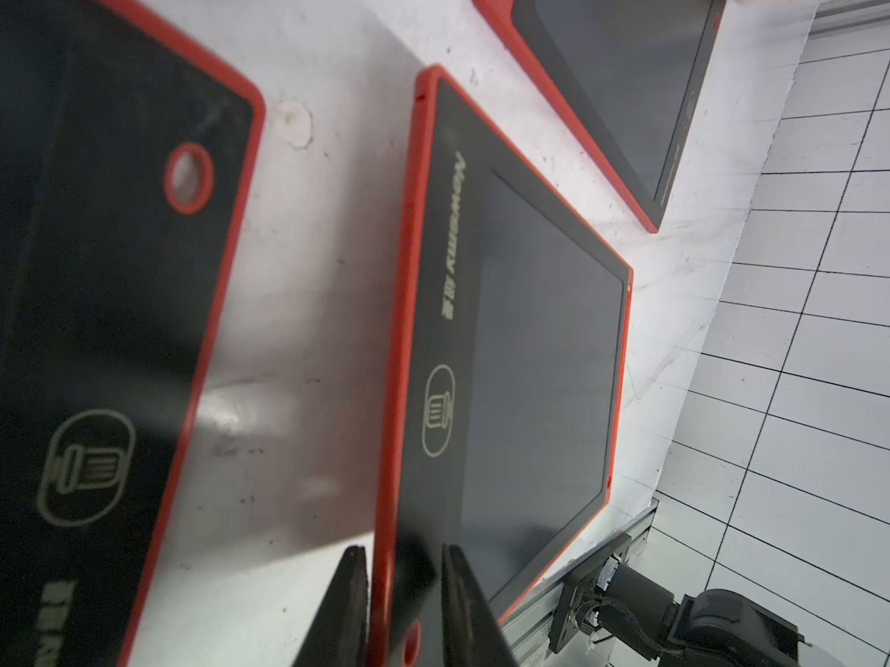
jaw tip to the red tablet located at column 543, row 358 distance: 10 centimeters
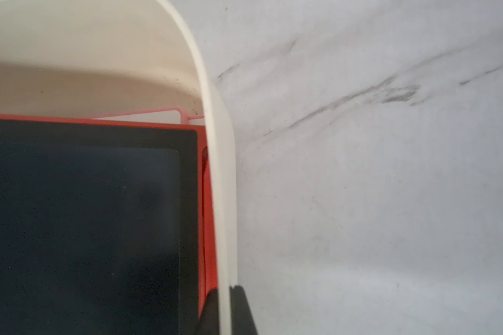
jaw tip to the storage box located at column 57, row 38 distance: 11 centimeters
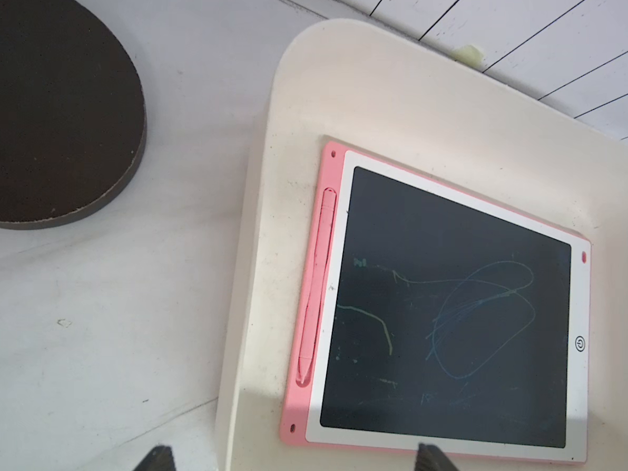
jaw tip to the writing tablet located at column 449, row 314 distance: 20 centimeters
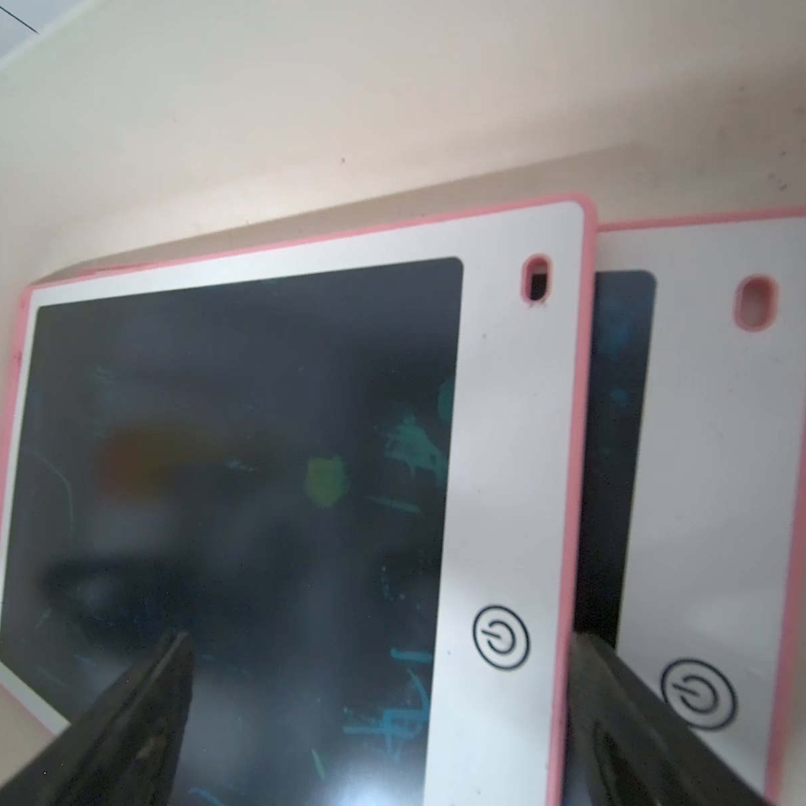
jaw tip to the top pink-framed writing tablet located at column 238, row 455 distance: 7 centimeters
